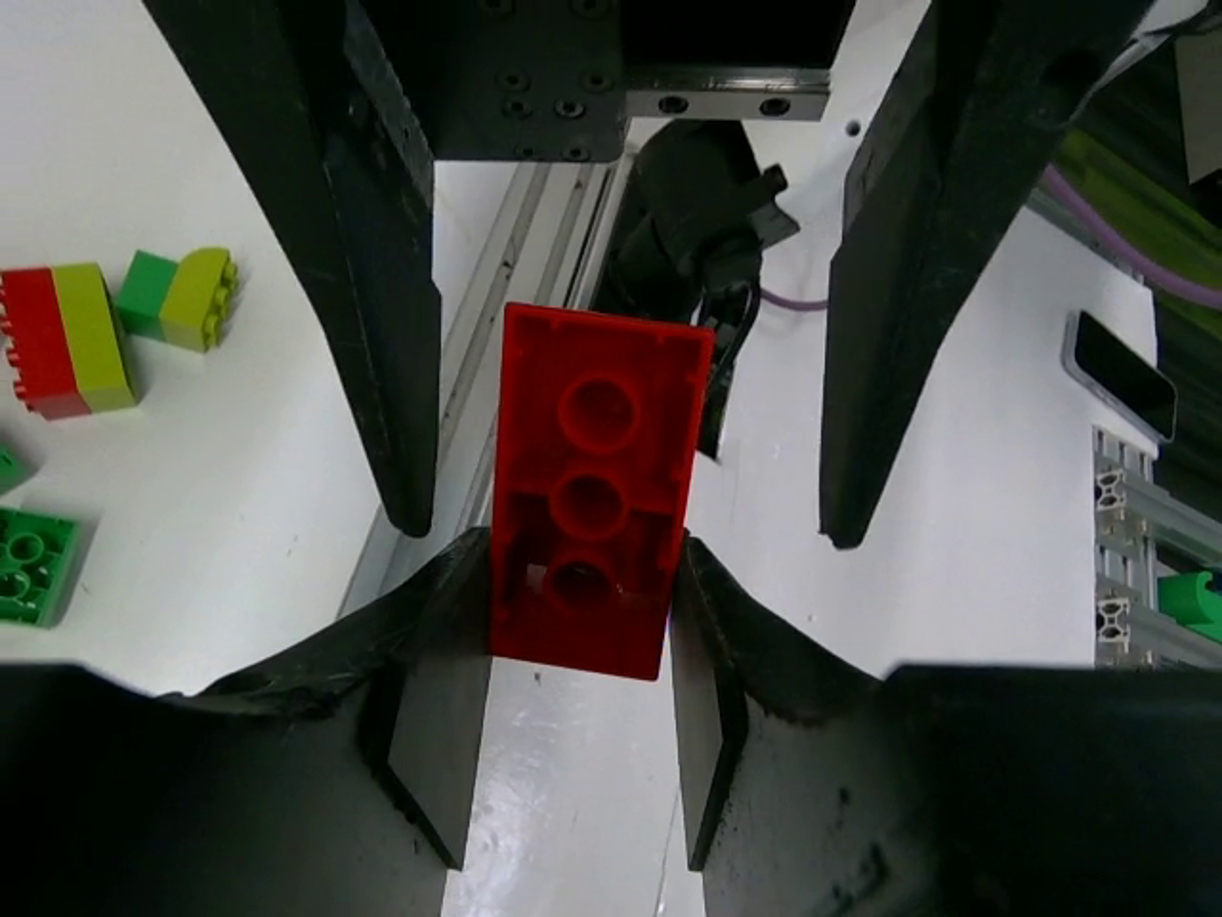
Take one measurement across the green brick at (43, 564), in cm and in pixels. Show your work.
Actual size ≈ 4.9 cm
Opposite edges: (43, 514), (43, 627)
Size in pixels = 627 - 514 = 113 px
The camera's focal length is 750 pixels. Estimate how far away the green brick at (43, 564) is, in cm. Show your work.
Depth = focal length × actual size / size in pixels = 750 × 4.9 / 113 = 32.5 cm
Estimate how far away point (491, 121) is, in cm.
14.4
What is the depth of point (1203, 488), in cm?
227.0
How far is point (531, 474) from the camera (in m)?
0.13
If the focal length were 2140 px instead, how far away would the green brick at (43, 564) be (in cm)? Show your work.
Depth = focal length × actual size / size in pixels = 2140 × 4.9 / 113 = 92.8 cm
